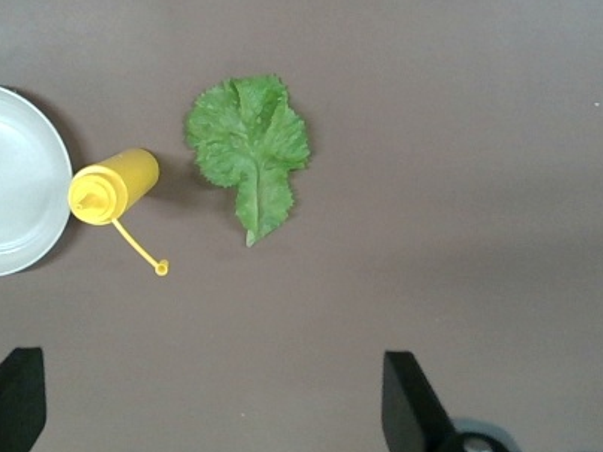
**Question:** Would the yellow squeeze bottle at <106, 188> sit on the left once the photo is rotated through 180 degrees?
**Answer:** no

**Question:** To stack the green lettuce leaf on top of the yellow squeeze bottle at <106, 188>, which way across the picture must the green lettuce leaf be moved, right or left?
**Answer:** left

